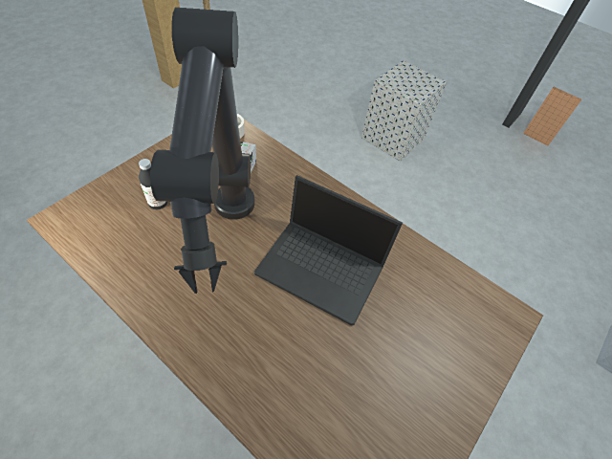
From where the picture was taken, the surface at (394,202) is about 2.53 metres away.
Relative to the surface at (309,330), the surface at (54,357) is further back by 0.78 metres.
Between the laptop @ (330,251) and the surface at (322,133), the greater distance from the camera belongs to the surface at (322,133).
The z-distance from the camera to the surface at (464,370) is 1.03 metres.
